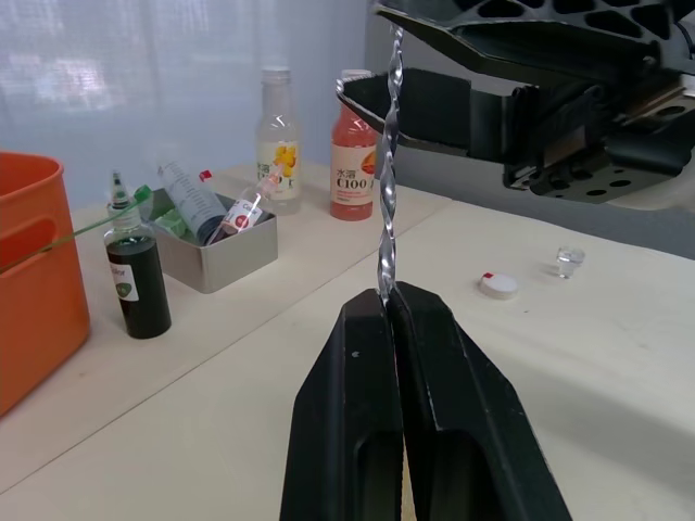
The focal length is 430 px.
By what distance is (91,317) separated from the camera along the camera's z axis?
39.9 centimetres

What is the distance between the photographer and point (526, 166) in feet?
0.553

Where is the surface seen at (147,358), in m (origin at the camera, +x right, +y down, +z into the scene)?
(-0.165, 0.081, 0.357)

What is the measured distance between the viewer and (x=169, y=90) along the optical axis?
2.501ft

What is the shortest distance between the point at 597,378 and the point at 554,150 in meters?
0.275

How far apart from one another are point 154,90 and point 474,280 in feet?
2.078

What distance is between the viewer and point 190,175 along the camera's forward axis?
1.634ft

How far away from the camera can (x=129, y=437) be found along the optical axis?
28.8cm

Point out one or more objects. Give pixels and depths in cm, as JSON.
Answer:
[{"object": "long spoon", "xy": [389, 163], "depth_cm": 11.1}, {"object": "cap", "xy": [498, 286], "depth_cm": 45.1}]

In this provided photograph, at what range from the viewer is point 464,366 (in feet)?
0.214

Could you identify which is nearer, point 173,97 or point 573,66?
point 573,66

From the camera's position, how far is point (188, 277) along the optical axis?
1.439 ft

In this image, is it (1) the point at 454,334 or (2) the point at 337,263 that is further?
(2) the point at 337,263

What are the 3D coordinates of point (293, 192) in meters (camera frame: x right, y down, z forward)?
(-0.072, -0.096, 0.604)

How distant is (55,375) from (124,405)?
0.072 m

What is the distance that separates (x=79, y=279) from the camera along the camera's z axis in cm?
34.5

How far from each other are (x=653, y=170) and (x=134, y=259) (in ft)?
1.089

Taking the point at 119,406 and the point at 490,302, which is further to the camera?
the point at 490,302
